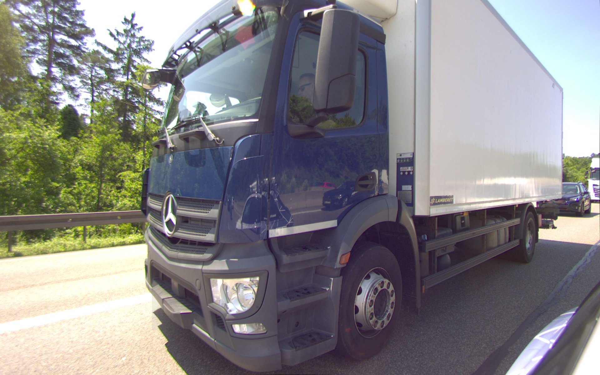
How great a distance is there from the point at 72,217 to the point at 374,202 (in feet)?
23.8

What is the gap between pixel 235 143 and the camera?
90.1 inches

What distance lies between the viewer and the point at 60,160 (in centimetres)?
1607

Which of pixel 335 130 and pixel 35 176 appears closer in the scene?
pixel 335 130

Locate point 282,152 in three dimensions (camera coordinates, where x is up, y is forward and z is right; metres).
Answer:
(0.21, 2.14, -0.09)

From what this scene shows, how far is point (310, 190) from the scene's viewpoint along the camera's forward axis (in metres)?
2.27

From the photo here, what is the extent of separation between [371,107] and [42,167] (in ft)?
52.1

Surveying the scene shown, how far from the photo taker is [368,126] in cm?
276

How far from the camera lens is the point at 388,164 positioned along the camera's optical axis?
2902 mm

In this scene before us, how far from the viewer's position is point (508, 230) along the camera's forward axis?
5311 mm

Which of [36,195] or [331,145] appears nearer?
[331,145]

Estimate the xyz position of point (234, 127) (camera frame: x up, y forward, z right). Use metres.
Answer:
(0.41, 2.34, -0.46)

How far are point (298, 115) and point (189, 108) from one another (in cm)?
205

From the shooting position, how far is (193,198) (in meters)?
2.65

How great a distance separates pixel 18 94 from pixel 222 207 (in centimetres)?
2643

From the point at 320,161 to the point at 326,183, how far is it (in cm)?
17

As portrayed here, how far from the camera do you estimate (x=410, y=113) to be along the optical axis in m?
3.33

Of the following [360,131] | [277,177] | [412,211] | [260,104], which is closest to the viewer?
[277,177]

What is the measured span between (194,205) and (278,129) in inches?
40.4

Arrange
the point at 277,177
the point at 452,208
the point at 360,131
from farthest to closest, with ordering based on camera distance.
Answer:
1. the point at 452,208
2. the point at 360,131
3. the point at 277,177

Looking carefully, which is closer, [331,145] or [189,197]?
[331,145]

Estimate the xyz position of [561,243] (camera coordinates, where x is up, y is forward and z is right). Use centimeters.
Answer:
(-147, 797, 682)

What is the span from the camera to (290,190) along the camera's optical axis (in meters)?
2.15
